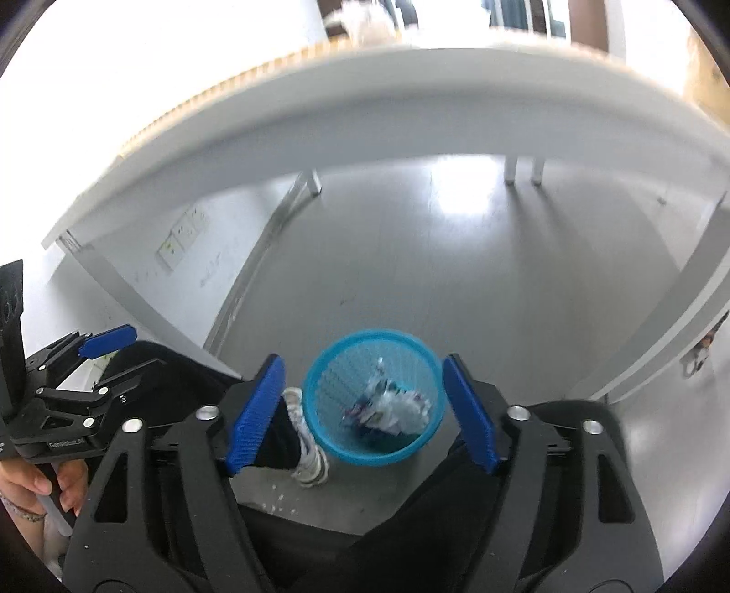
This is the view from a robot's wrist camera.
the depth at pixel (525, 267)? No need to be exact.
87 cm.
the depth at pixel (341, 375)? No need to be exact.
62 cm.
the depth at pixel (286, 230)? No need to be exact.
130 cm.
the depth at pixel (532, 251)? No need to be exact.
90 cm.
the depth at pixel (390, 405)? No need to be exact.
61 cm.
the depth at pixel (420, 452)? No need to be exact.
60 cm.
